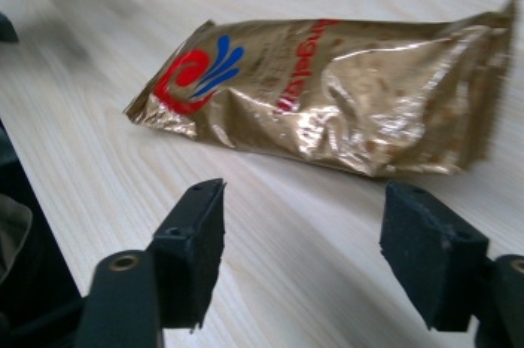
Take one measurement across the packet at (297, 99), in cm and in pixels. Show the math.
True span ≈ 19.4 cm
Opposite edges: (124, 111), (501, 85)
Span in pixels = √((501 − 124)² + (111 − 85)²) = 378 px
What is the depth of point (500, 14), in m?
0.14
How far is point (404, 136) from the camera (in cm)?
13.1
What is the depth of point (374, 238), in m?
0.14
